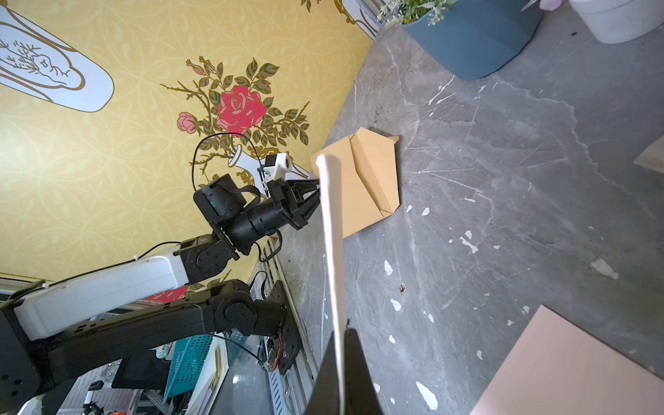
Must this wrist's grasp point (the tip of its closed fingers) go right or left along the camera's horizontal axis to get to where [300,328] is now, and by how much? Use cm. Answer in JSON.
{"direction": "left", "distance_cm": 7.4}

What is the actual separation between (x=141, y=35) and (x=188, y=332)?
0.575 metres

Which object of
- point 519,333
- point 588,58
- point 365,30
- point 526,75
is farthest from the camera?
point 365,30

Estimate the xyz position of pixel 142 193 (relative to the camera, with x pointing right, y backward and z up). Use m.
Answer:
(-0.491, -0.580, 0.036)

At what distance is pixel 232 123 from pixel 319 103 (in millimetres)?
249

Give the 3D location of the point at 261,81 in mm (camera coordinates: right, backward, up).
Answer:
(-205, -615, 313)

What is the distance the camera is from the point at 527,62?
272mm

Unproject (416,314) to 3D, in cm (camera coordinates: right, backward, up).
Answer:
(8.9, -27.0, -11.4)

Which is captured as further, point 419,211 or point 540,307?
point 419,211

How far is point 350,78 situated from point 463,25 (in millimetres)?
504

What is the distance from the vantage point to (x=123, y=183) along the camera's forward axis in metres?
0.558

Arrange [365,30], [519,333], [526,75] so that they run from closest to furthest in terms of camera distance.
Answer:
[519,333], [526,75], [365,30]

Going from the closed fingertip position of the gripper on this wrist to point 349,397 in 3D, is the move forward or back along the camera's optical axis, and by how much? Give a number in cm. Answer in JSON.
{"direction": "back", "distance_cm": 3.2}

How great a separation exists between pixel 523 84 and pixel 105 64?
74.8 centimetres

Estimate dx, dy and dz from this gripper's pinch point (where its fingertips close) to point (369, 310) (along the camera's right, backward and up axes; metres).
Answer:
(0.041, -0.231, -0.081)

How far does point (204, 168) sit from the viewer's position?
61.8 cm

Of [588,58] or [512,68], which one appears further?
[512,68]

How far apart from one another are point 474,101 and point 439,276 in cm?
22.1

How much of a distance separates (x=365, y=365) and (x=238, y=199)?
363 millimetres

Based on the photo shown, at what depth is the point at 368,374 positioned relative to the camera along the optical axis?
7.1 centimetres

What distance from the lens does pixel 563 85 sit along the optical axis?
23.3cm

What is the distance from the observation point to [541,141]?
0.231m

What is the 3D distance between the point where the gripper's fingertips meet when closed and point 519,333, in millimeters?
184

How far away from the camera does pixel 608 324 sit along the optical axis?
0.521 feet

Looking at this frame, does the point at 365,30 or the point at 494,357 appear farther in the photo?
the point at 365,30

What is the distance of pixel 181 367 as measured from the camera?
0.782 meters

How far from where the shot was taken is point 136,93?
521 mm
